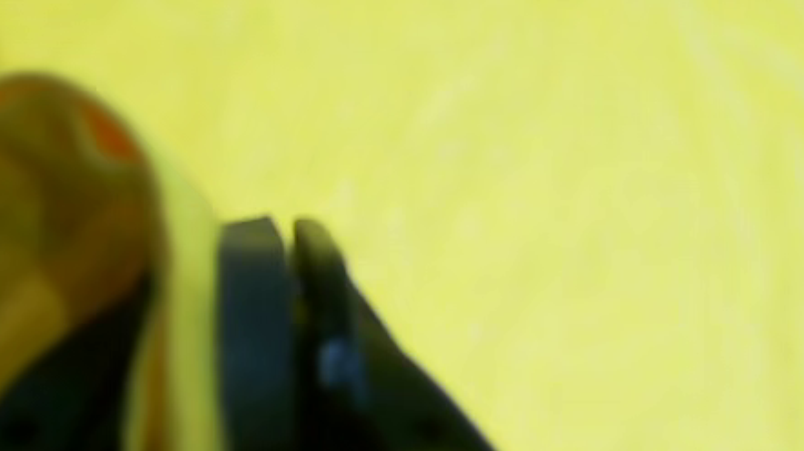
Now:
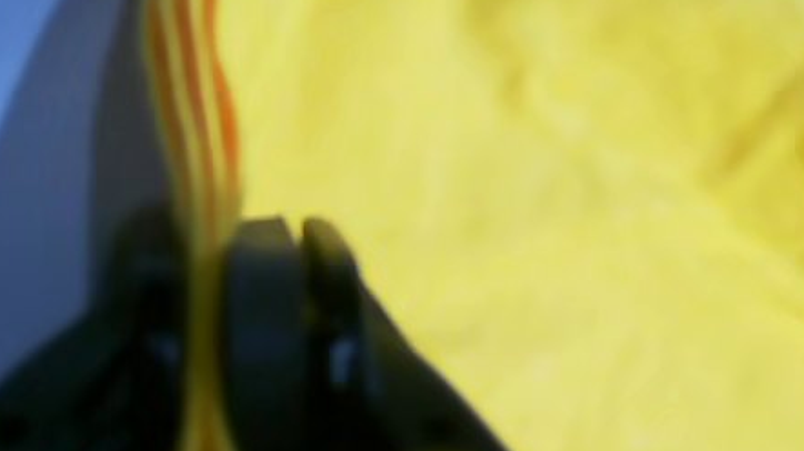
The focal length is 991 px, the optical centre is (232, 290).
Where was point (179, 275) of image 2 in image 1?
on the gripper
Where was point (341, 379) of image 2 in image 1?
on the gripper
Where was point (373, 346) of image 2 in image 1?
on the gripper
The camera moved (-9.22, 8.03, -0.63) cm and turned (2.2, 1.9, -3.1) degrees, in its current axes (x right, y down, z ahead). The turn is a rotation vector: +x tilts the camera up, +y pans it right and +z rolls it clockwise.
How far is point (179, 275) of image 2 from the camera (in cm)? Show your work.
Same point in image 1: it moves with the camera, so can't triangulate
Depth by eye ≈ 10.0 cm
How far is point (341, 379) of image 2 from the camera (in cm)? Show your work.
Same point in image 1: it moves with the camera, so can't triangulate
Depth by eye ≈ 9.3 cm
